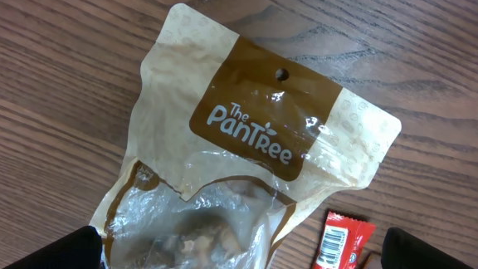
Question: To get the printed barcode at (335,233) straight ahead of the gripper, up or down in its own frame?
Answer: To aim directly at the printed barcode at (335,233), the end effector must shift, in its own frame, down.

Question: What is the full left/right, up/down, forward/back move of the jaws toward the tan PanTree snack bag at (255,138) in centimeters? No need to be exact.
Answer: To get to the tan PanTree snack bag at (255,138): 1 centimetre right, 1 centimetre up and 7 centimetres forward.

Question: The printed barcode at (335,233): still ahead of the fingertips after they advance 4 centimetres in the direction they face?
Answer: yes

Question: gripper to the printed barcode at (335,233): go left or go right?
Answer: From what I can see, right.

